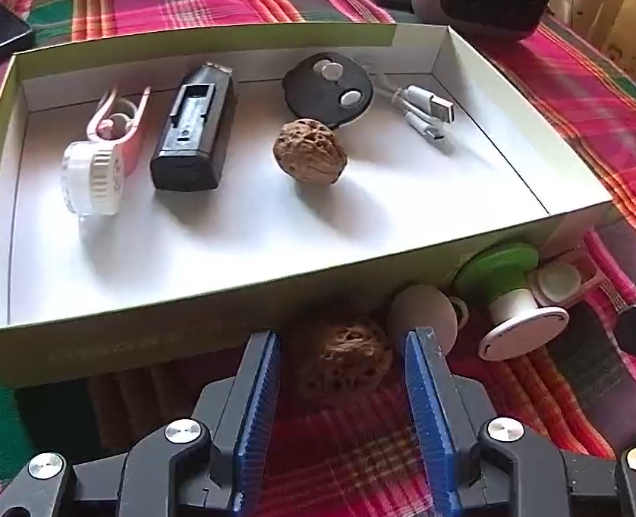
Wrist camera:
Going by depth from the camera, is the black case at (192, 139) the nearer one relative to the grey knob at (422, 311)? no
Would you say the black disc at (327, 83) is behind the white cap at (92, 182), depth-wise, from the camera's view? yes
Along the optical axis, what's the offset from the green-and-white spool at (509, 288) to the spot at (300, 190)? By about 0.039 m.
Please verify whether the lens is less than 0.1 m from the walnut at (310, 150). no
